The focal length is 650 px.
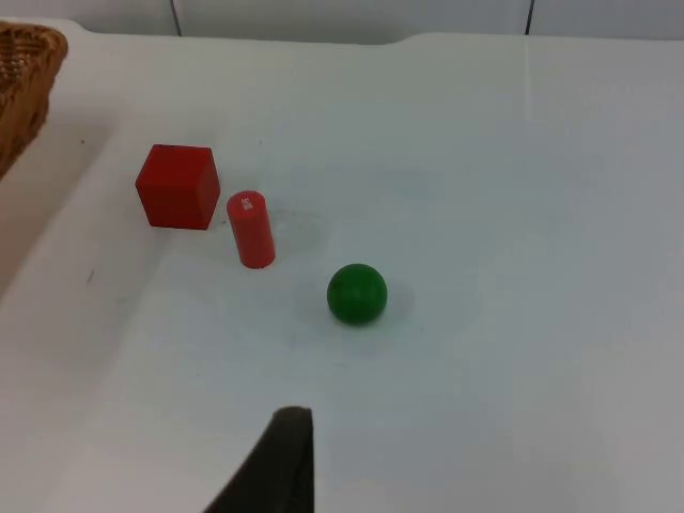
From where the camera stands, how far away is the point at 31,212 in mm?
558

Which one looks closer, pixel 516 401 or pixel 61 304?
pixel 516 401

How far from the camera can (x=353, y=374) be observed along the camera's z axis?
1.434 ft

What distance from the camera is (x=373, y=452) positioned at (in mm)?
400

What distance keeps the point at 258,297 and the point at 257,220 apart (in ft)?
0.192

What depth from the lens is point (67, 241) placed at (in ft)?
1.748

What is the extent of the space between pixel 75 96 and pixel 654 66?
1.904 feet

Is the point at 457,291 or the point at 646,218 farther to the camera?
the point at 646,218

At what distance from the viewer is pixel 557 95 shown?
629mm

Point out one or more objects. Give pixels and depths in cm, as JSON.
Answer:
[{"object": "red cube", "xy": [179, 187], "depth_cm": 49.9}]

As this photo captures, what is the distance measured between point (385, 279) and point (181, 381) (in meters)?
0.164

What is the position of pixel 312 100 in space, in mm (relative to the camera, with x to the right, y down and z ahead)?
(-28, -171, 643)

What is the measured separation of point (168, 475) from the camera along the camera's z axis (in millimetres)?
398

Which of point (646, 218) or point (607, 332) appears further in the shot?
point (646, 218)

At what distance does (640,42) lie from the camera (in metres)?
0.682

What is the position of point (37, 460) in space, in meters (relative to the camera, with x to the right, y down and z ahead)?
(-0.189, 0.116, 0.410)

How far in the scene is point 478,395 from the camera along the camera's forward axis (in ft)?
1.384

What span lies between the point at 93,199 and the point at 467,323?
0.334 meters
